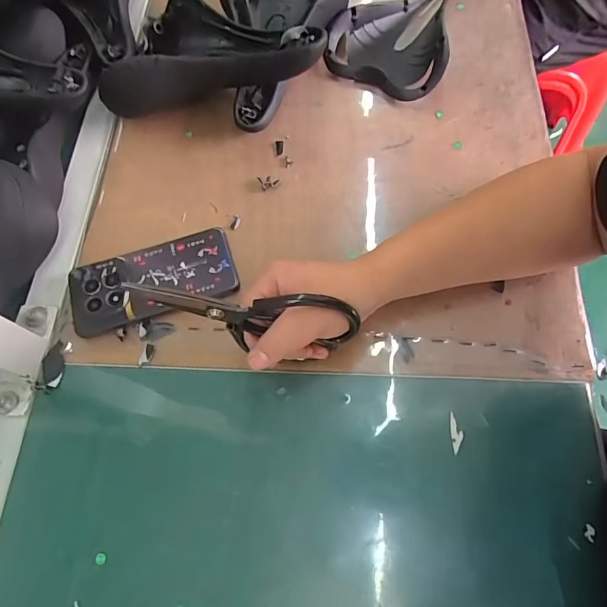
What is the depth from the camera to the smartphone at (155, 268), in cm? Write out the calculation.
Edges: (70, 309), (234, 261)
Real span across the line of sight: about 17.0 cm
Span in pixels = sqrt((234 - 70)^2 + (309 - 261)^2) = 171 px
Focal length: about 440 px
Distance = focal length * real span / span in pixels = 440 * 17.0 / 171 = 43.7 cm
